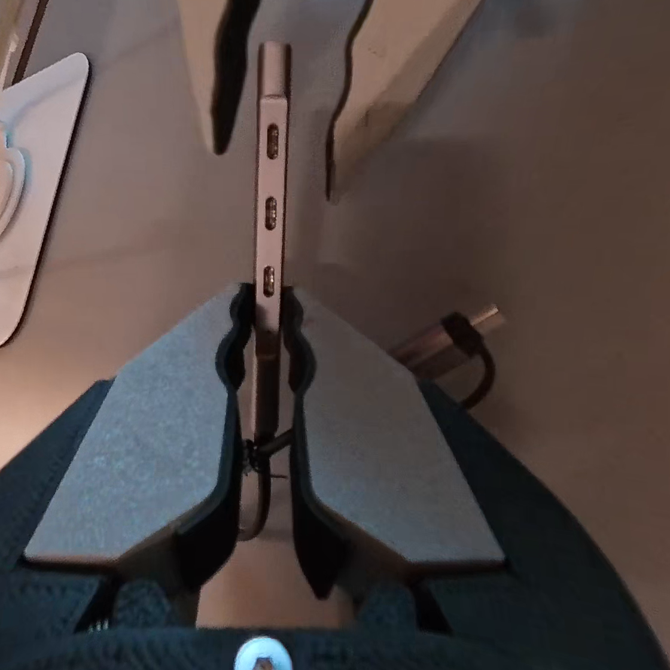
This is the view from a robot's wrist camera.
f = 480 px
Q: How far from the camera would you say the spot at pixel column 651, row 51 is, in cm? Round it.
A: About 16 centimetres from the camera.
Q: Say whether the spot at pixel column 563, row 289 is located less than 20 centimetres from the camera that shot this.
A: yes
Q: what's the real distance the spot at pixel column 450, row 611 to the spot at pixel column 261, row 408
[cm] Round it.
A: They're about 8 centimetres apart.
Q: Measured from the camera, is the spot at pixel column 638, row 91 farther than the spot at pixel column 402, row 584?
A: yes
